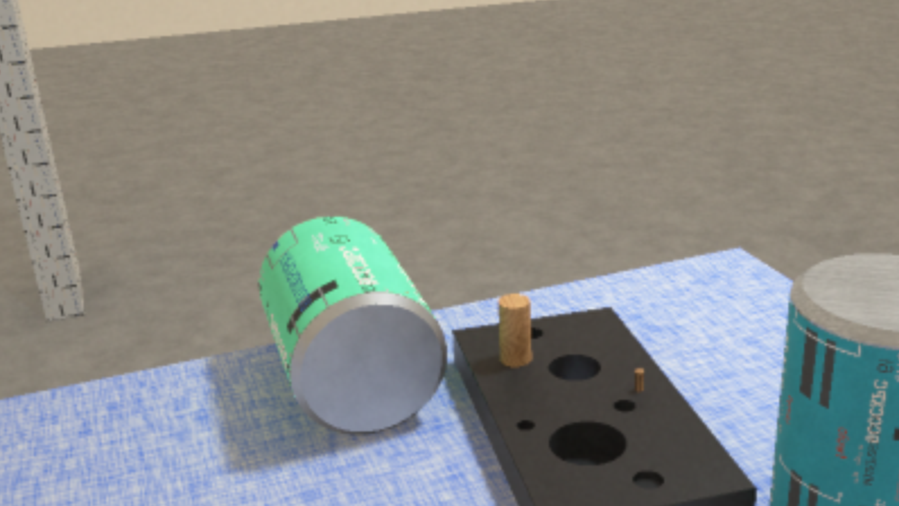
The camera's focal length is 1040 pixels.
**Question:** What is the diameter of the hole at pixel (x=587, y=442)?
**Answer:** 3.4 centimetres

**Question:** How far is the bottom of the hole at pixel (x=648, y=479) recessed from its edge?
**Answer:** 0.4 centimetres

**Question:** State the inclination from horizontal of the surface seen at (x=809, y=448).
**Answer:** 90 deg

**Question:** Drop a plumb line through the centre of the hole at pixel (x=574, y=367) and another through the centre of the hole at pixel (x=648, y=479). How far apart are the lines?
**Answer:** 9.7 centimetres

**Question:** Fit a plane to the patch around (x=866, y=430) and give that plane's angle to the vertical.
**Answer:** 0 deg

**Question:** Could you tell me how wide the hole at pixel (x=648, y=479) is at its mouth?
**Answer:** 1.3 centimetres

